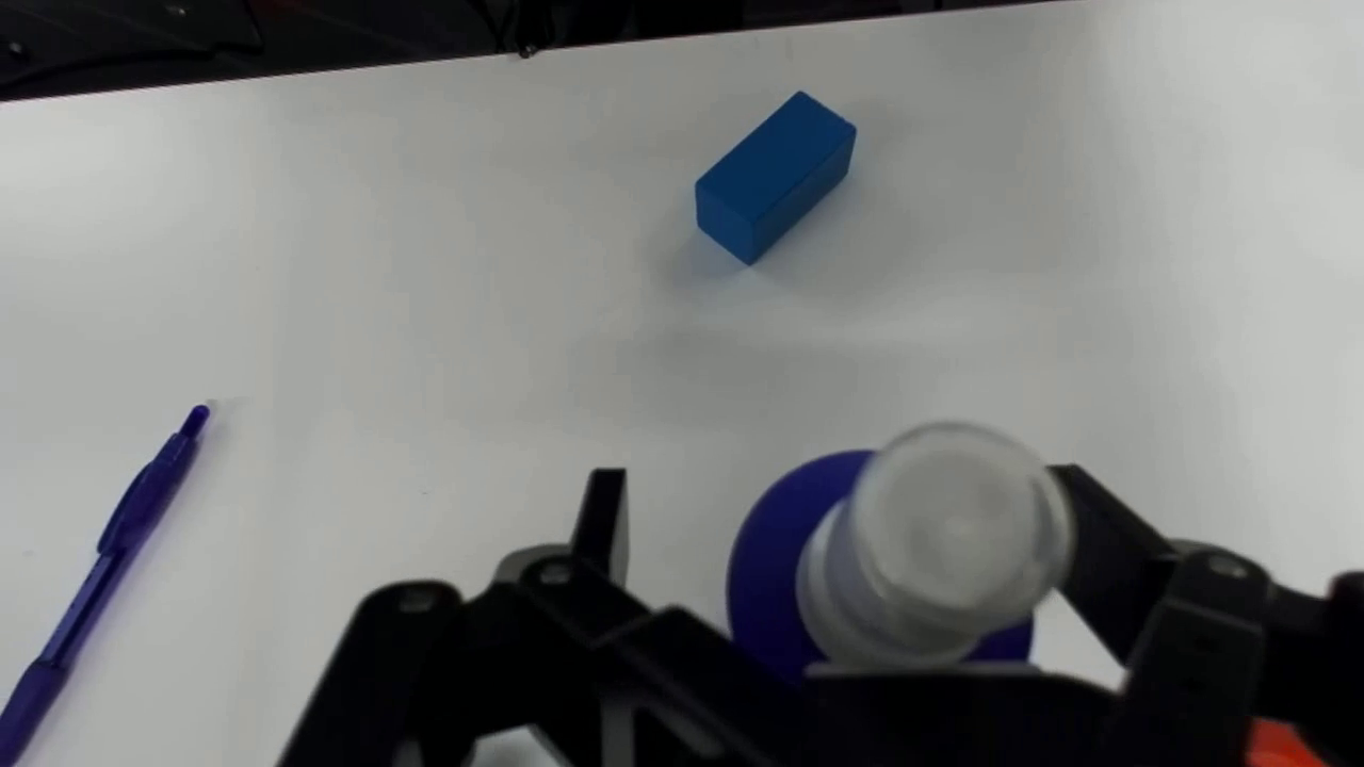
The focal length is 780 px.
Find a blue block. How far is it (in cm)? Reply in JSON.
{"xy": [779, 172], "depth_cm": 29.6}
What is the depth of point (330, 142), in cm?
35.4
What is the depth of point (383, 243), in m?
0.331
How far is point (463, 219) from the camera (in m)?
0.333
